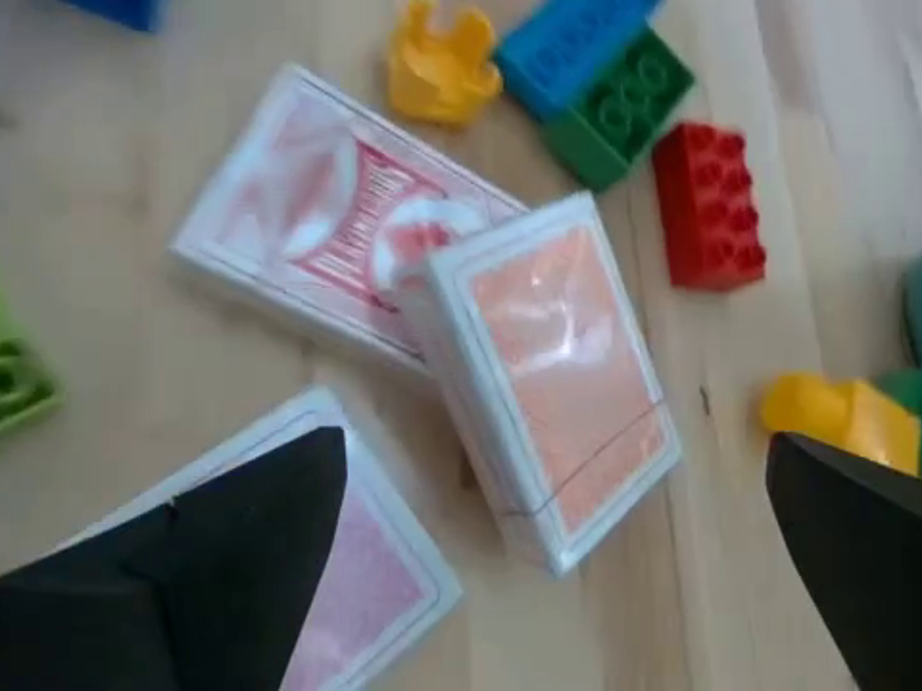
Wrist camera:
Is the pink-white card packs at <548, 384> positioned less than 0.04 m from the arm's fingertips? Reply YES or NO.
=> NO
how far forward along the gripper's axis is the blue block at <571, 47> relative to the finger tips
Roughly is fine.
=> 16 cm.
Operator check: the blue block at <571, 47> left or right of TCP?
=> Confirmed: right.
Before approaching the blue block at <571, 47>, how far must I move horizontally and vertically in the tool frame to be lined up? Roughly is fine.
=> You'd move 2 cm right and 8 cm up.
